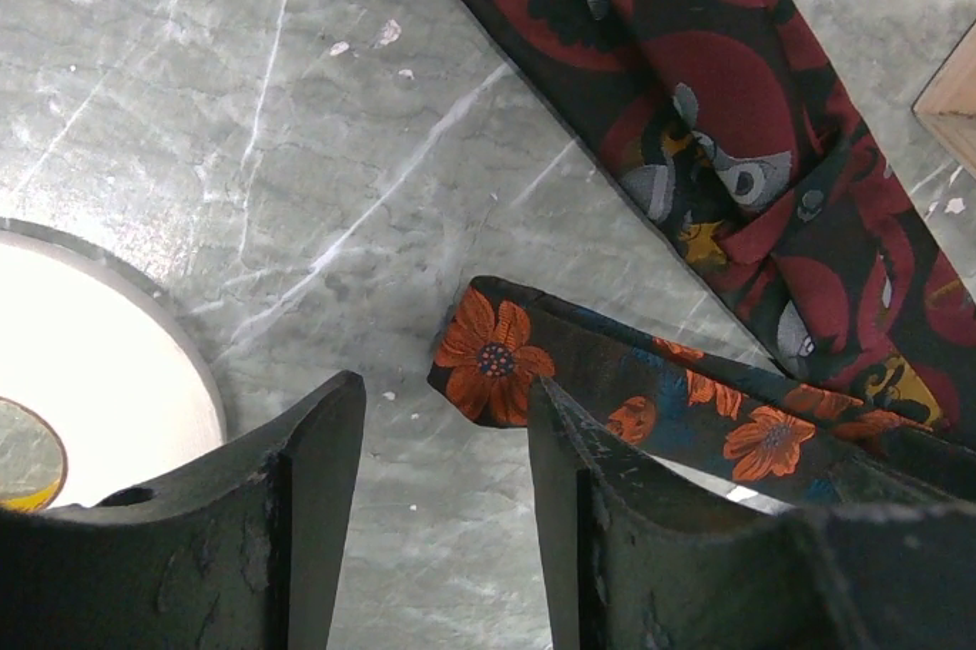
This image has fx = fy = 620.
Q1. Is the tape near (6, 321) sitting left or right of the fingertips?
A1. Confirmed: left.

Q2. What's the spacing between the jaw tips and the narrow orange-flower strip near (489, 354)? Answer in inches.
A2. Close to 0.8 inches.

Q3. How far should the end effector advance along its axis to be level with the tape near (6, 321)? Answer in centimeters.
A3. That'd be 1.0 centimeters.

